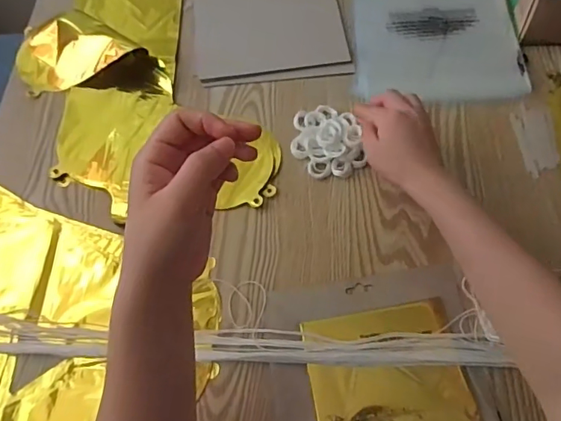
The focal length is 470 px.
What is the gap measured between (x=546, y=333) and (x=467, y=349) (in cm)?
10.6

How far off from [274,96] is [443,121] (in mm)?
209

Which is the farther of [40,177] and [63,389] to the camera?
[40,177]

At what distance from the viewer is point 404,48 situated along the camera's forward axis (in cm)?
60.3

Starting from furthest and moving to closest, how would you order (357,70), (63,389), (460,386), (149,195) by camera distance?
(357,70) > (63,389) > (460,386) > (149,195)

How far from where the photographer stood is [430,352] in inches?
16.81

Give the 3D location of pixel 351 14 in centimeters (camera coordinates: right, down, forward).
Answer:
(9.8, -26.4, 63.3)

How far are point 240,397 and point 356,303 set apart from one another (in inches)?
5.48

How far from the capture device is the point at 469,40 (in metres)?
0.60

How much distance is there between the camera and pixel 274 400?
43.3 centimetres

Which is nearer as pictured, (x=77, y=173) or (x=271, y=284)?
(x=271, y=284)

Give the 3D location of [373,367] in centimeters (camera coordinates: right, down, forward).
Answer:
(8.7, 14.5, 42.9)

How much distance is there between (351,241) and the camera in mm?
495

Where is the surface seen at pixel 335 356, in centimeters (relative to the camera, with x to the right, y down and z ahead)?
(5.3, 13.6, 43.7)

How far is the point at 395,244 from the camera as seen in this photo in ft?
1.61

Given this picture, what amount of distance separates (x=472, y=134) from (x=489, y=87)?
0.07m

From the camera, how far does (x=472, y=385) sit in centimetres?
41.4

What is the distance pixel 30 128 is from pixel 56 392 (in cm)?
31.3

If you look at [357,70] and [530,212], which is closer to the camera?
[530,212]

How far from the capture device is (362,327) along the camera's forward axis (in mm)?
448

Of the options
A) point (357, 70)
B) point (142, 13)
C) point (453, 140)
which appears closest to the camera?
point (453, 140)

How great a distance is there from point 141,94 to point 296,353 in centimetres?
37.6

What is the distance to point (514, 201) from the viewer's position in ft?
1.63
